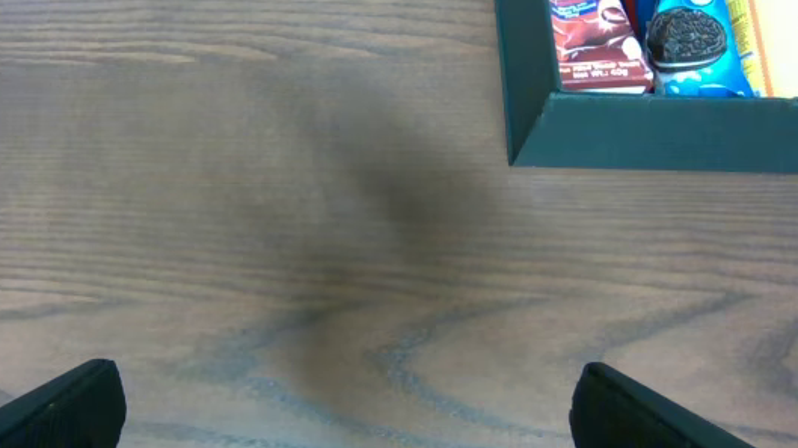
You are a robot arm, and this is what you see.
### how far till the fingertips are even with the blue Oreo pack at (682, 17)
22.2 centimetres

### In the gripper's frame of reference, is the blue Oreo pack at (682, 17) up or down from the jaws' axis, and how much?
Up: 5.2 centimetres

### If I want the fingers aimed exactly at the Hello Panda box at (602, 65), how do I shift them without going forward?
Right: 15.1 centimetres; up: 2.5 centimetres

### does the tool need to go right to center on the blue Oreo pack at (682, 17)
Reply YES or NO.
YES

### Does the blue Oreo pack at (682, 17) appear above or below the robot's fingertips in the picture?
Above

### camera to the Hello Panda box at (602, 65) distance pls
28.4 centimetres

